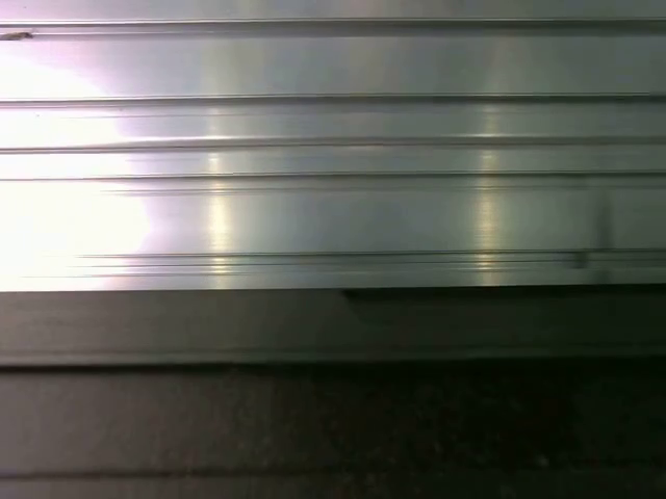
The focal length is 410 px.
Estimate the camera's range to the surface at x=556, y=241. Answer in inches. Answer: 9.4 inches
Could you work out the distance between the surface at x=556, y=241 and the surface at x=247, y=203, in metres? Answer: 0.181 metres
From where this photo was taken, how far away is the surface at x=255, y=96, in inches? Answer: 8.7 inches
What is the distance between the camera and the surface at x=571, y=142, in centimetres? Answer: 22.6 centimetres
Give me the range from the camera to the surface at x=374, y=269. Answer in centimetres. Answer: 24.5 centimetres
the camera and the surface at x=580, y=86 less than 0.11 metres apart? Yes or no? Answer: no
